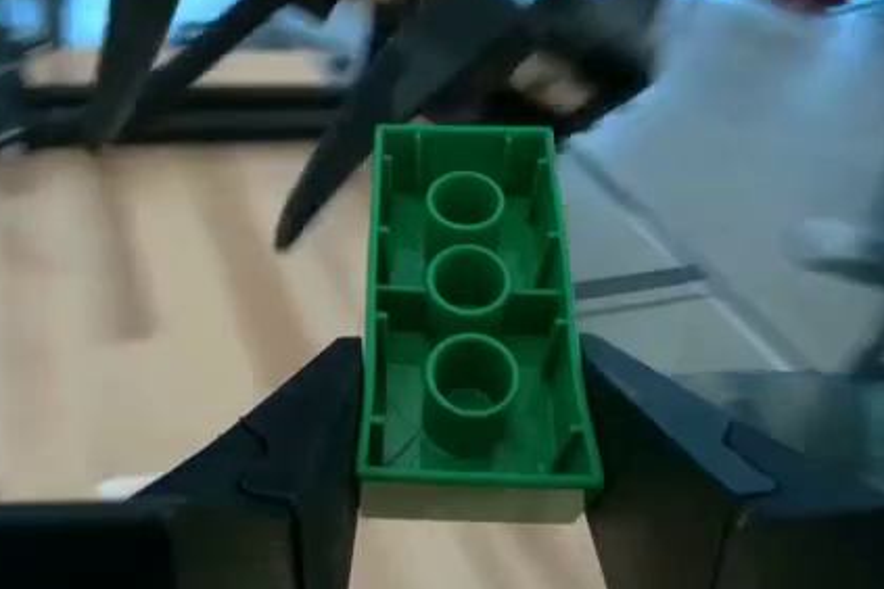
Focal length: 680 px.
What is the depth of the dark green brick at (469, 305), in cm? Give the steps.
Physical size ≈ 3.1 cm
Endpoints: (368, 302), (573, 309)
Apparent size = √((573 - 368)² + (309 - 302)²) = 205 px
Depth = focal length × physical size / apparent size = 680 × 3.1 / 205 = 10.3 cm
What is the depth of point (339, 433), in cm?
7.7
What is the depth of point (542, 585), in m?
0.34
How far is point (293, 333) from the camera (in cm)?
43.8
